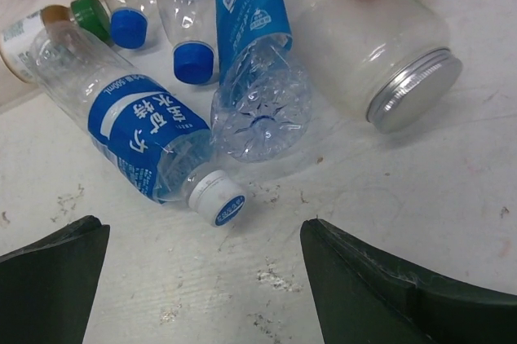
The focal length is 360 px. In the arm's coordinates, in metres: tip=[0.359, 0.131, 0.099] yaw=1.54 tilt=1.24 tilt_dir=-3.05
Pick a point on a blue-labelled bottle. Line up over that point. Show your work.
Blue-labelled bottle: at (148, 133)
Spot straight below the gripper: (250, 255)
Gap right in the image ≈ -0.046 m
Gap up in the image ≈ 0.066 m
Image right, in the arm's axes = (cos(yaw), sin(yaw)) = (cos(1.54), sin(1.54)) = (0.031, 1.000)
Image up, in the arm's axes = (-sin(yaw), cos(yaw)) = (-1.000, 0.031)
Move = gap right × image right + gap up × image up = -0.046 × (0.031, 1.000) + 0.066 × (-1.000, 0.031) = (-0.067, -0.044) m
New position = tip + move = (0.359, 0.131) + (-0.067, -0.044) = (0.292, 0.087) m
Length of the move = √((-0.067)² + (-0.044)²) = 0.080 m
Lined up to begin with (within 0.02 m)? 0.080 ≥ 0.02, so no
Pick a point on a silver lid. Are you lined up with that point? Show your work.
Silver lid: at (415, 88)
Spot straight below the gripper: (250, 255)
Gap right in the image ≈ 0.101 m
Gap up in the image ≈ 0.072 m
Image right, in the arm's axes = (cos(yaw), sin(yaw)) = (cos(1.54), sin(1.54)) = (0.031, 1.000)
Image up, in the arm's axes = (-sin(yaw), cos(yaw)) = (-1.000, 0.031)
Move = gap right × image right + gap up × image up = 0.101 × (0.031, 1.000) + 0.072 × (-1.000, 0.031) = (-0.069, 0.103) m
New position = tip + move = (0.359, 0.131) + (-0.069, 0.103) = (0.290, 0.234) m
Length of the move = √((-0.069)² + 0.103²) = 0.124 m
Lined up (within 0.02 m)? 0.124 ≥ 0.02, so no
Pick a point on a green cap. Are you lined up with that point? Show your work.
Green cap: at (91, 16)
Spot straight below the gripper: (250, 255)
Gap right in the image ≈ -0.121 m
Gap up in the image ≈ 0.200 m
Image right, in the arm's axes = (cos(yaw), sin(yaw)) = (cos(1.54), sin(1.54)) = (0.031, 1.000)
Image up, in the arm's axes = (-sin(yaw), cos(yaw)) = (-1.000, 0.031)
Move = gap right × image right + gap up × image up = -0.121 × (0.031, 1.000) + 0.200 × (-1.000, 0.031) = (-0.204, -0.115) m
New position = tip + move = (0.359, 0.131) + (-0.204, -0.115) = (0.155, 0.016) m
Length of the move = √((-0.204)² + (-0.115)²) = 0.234 m
Lined up (within 0.02 m)? 0.234 ≥ 0.02, so no
